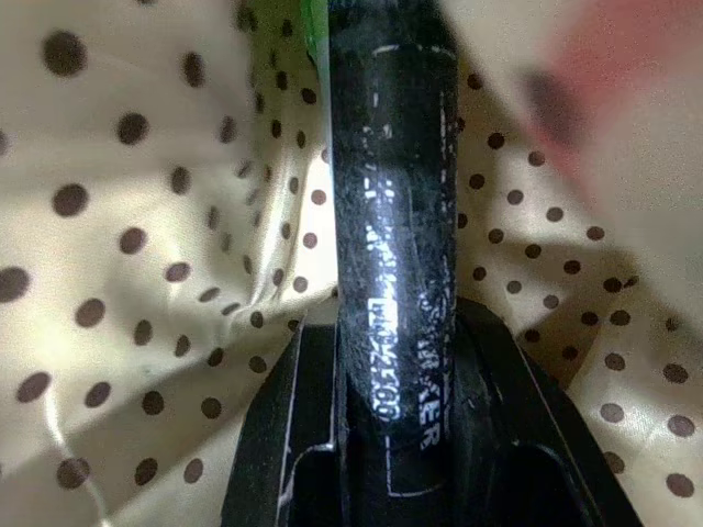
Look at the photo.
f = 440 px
> Based on this photo, what's the distance between the black marker @ 395,209 and the spot at 679,488? Tell me briefly.
About 3.1in.
> Which one's further back, the spot at 504,466 or the spot at 679,488? Tell me briefly.
The spot at 679,488 is the more distant one.
> Is the spot at 638,435 or is the spot at 542,412 the farther one from the camera? Tell me briefly.
The spot at 638,435 is the farther one.
